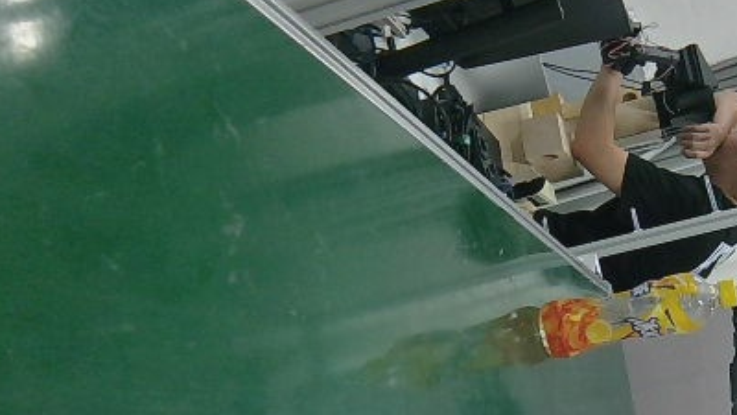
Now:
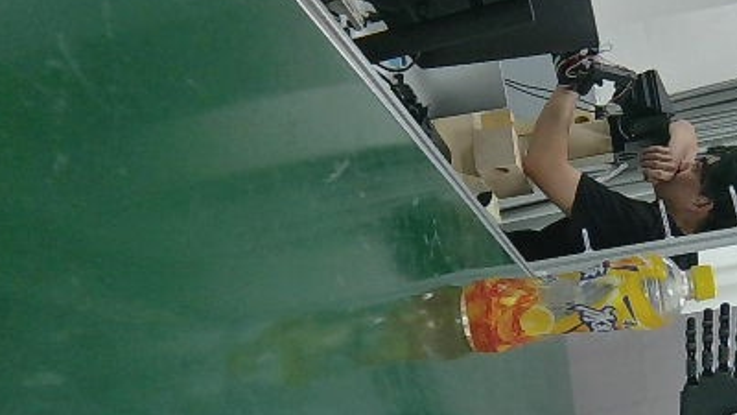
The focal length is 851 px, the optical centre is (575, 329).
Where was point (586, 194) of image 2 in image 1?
[634, 174]
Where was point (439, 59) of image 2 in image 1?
[480, 61]
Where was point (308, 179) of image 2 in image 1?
[343, 219]
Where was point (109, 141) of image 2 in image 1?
[172, 226]
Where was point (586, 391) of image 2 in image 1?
[643, 367]
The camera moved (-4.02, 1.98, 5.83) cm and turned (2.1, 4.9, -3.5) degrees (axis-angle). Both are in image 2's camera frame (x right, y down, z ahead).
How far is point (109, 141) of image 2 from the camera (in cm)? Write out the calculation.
In image 1: (172, 226)
Lens distortion: small
With the camera's turn undone = (172, 226) rotated by (-2.1, -4.9, 3.5) degrees = (88, 226)
Disparity in y = 226 - 141 = 85 px
Pixels from centre = 226 - 329 = -103 px
Depth = (focal length * move down - pixels from centre * move ahead) / disparity = (851 * 1.98 - (-103) * 5.83) / 85 = (1684.98 - (-600.49)) / 85 = 2285.47 / 85 = 26.9 cm
